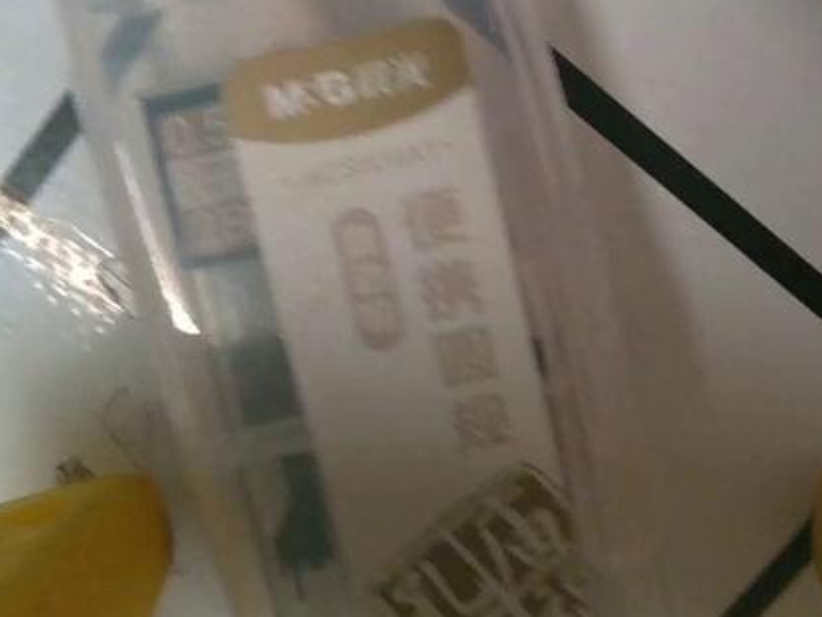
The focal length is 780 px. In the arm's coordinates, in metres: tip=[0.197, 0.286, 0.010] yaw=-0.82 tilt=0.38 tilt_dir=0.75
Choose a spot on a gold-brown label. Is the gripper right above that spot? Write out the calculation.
Gold-brown label: pixel (343, 87)
Going straight down, the gripper lands at: (481, 512)
Gap right in the image ≈ -0.011 m
Gap up in the image ≈ 0.048 m
Image right, in the arm's axes = (cos(yaw), sin(yaw)) = (cos(-0.82), sin(-0.82)) = (0.682, -0.731)
Image up, in the arm's axes = (-sin(yaw), cos(yaw)) = (0.731, 0.682)
Move = gap right · image right + gap up · image up = -0.011 · (0.682, -0.731) + 0.048 · (0.731, 0.682) = (0.028, 0.041) m
Goal = tip + move = (0.197, 0.286) + (0.028, 0.041) = (0.225, 0.327) m
Length of the move = √(0.028² + 0.041²) = 0.050 m
Lined up (within 0.02 m)? 0.050 ≥ 0.02, so no
